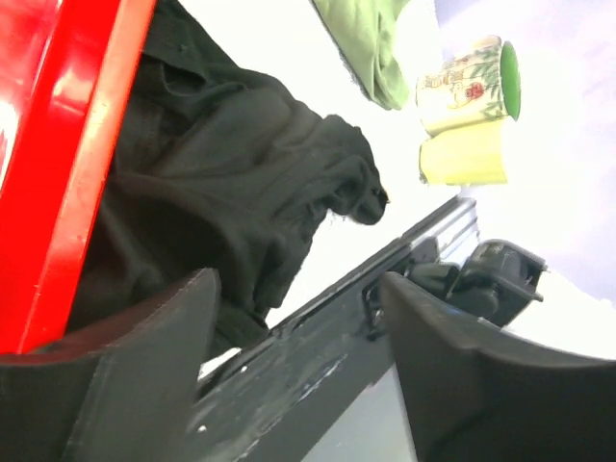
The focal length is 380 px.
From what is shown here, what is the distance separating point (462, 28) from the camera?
23.88 inches

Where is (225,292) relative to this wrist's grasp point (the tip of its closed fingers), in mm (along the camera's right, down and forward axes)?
(-33, 8, 23)

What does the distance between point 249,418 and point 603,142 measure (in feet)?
1.988

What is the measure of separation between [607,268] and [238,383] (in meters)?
0.618

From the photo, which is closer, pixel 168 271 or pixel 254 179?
pixel 168 271

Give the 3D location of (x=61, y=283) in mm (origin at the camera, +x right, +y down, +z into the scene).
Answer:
(-88, 18, 137)

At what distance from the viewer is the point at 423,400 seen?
0.336 feet

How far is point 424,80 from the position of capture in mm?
524

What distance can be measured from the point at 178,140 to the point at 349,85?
0.816 feet

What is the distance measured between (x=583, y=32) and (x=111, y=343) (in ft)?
2.242

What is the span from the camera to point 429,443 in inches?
3.87

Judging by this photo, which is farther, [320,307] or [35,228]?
[320,307]

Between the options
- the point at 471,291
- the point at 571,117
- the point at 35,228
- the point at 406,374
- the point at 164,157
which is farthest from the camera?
the point at 571,117

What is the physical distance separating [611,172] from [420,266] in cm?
33.6

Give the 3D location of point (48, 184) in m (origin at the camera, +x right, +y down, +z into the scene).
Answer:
(-0.102, -0.020, 0.151)

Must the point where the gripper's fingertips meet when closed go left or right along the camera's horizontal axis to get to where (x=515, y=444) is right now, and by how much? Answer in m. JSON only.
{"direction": "right", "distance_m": 0.038}

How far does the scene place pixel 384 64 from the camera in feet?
1.343

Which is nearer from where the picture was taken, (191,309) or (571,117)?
(191,309)

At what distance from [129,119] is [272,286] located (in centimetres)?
12.7

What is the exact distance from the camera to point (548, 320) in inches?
14.74

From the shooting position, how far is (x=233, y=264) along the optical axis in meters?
0.155

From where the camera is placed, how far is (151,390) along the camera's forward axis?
93mm

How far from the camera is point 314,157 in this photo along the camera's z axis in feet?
0.809

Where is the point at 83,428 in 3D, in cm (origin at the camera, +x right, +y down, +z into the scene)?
(-3.8, 3.4, 6.6)

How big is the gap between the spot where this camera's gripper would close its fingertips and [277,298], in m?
0.069

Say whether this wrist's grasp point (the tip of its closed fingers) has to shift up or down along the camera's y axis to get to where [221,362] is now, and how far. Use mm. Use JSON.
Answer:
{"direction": "down", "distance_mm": 78}

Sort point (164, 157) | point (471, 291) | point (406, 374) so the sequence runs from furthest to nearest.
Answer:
point (471, 291) > point (164, 157) > point (406, 374)
